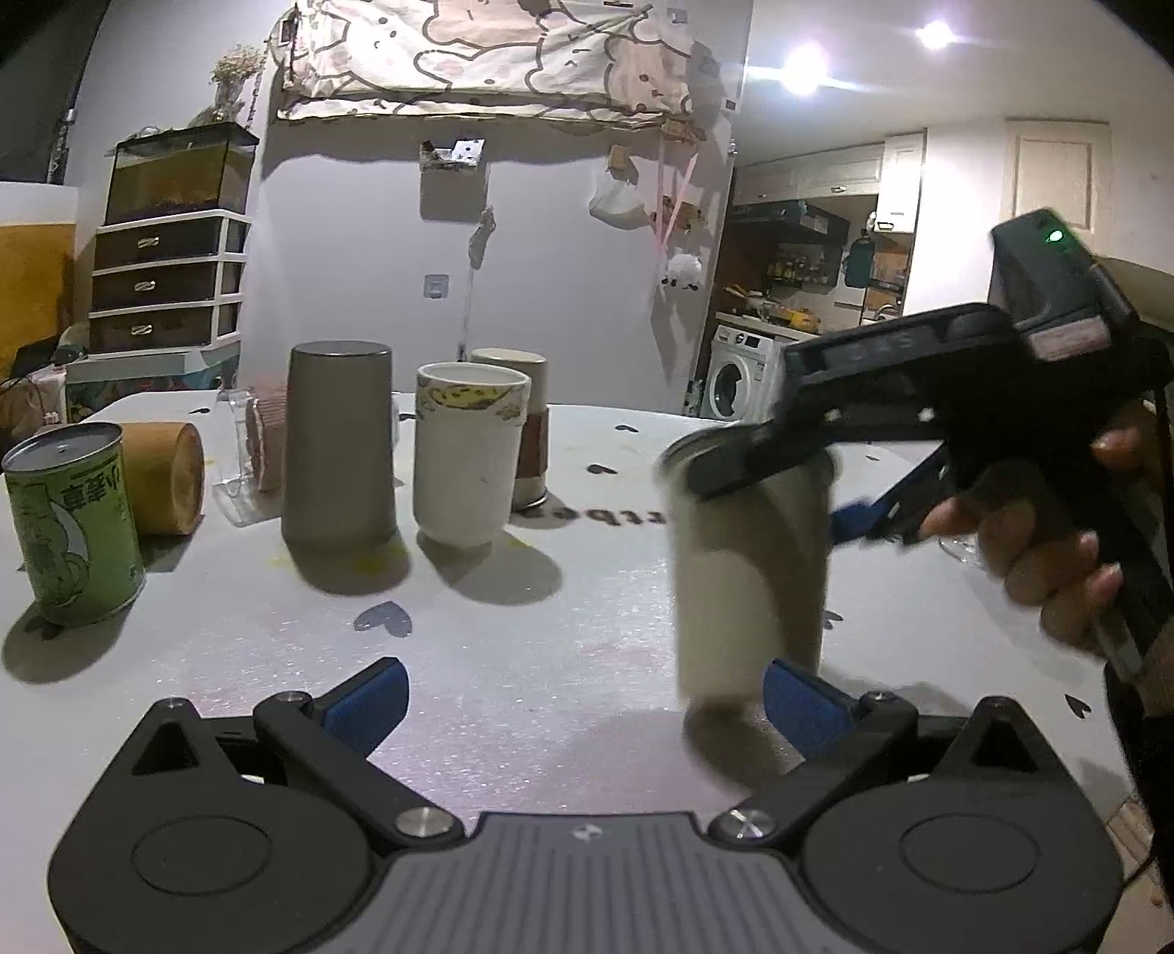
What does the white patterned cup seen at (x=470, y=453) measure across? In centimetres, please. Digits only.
5.9
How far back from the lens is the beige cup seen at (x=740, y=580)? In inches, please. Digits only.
7.2
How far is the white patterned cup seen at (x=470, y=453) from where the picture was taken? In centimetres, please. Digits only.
29.1
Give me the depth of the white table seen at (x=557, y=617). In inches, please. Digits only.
11.0
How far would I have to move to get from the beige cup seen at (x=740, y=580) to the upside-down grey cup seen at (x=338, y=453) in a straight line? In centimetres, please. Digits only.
22.3
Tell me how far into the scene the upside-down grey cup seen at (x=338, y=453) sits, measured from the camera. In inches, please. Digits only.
11.1
